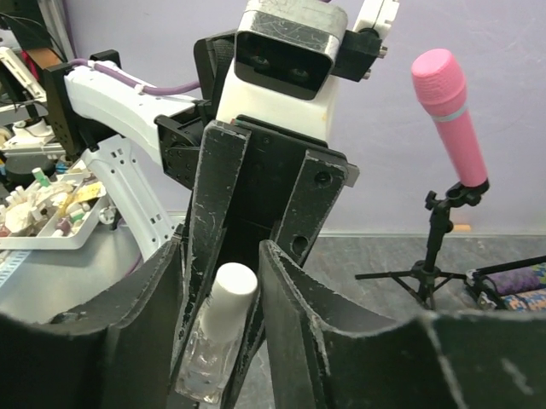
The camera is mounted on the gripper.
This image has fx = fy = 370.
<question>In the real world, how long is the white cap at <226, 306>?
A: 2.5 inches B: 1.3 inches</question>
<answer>B</answer>
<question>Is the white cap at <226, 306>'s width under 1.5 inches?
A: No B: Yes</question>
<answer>B</answer>
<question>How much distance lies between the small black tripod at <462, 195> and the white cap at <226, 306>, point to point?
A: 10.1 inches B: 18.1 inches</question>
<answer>B</answer>
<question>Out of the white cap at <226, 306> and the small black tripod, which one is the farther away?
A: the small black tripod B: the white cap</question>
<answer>A</answer>
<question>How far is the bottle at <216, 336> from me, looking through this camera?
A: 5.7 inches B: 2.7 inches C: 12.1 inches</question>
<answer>A</answer>
